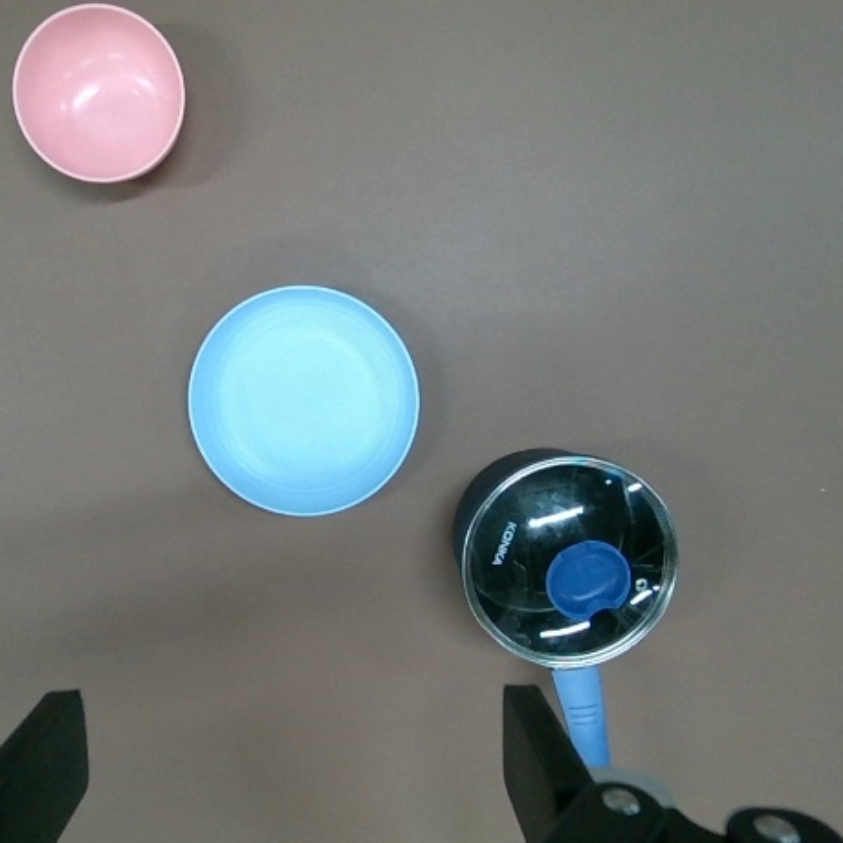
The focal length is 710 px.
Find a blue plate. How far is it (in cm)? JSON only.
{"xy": [305, 400], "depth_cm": 63.2}
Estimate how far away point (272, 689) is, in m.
0.67
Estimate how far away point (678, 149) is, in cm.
60.3
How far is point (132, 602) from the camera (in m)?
0.66
